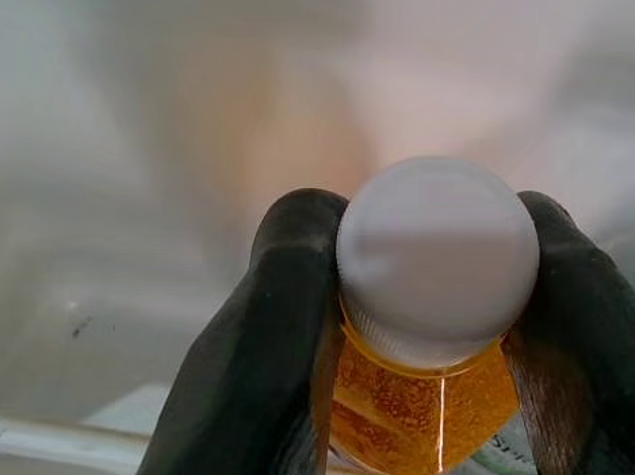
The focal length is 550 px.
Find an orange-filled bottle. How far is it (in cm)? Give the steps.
Pixel: (436, 249)
Edges: (346, 317), (512, 322)
Size in the image = √((512 − 346)² + (322 − 317)²) = 166 px
Real size ≈ 2.3 cm
Distance = focal length × real size / size in the image = 550 × 2.3 / 166 = 7.6 cm
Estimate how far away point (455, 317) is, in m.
0.073
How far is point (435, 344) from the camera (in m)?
0.075
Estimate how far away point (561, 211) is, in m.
0.087
